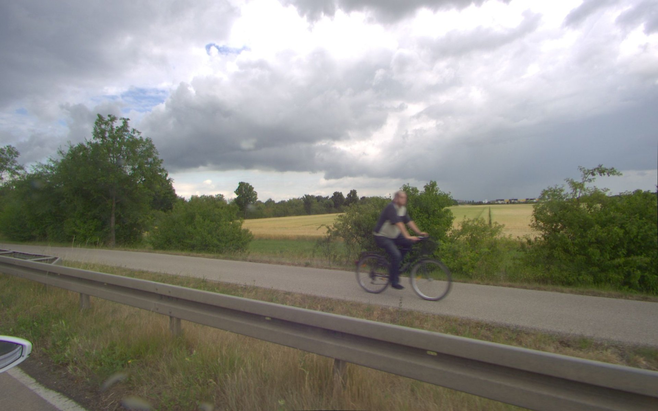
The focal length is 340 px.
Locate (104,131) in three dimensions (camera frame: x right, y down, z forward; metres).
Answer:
(-10.03, -3.45, 15.03)

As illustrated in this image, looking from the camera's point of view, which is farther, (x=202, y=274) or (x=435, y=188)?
(x=435, y=188)

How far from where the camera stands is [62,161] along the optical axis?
17957mm

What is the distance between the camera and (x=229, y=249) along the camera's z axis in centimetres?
1307

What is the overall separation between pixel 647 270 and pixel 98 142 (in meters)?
18.2

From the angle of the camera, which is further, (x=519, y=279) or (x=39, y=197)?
(x=39, y=197)

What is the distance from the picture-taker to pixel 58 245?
15583 mm

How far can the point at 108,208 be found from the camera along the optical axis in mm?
16665

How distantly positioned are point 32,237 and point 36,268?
62.0ft

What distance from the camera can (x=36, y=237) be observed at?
19.3 meters

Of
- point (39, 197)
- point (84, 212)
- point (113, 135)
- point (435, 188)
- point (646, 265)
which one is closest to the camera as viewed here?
point (646, 265)

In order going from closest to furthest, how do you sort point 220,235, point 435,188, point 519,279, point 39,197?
point 519,279, point 435,188, point 220,235, point 39,197

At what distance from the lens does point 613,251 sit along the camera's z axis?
269 inches

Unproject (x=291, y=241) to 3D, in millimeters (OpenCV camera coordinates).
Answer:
(-2898, 2196, 25483)

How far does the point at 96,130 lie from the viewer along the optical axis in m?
15.2

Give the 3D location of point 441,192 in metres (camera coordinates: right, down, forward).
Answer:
(3.07, -0.51, 9.22)

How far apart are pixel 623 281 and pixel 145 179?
20.5 meters

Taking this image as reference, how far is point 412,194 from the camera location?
32.2 ft

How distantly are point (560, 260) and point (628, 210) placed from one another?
5.30 ft

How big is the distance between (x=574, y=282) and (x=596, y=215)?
1.65 m

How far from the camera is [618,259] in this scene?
7.33 metres

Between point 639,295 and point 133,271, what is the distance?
441 inches

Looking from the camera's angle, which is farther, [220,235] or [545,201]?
[220,235]
